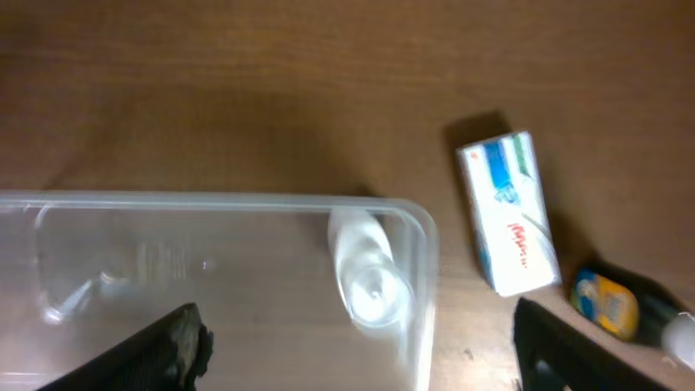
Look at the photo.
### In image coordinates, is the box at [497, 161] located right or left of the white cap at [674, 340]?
left

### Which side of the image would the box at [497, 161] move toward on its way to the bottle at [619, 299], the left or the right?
right

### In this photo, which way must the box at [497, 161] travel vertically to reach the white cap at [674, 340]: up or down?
down

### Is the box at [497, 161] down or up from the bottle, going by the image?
up

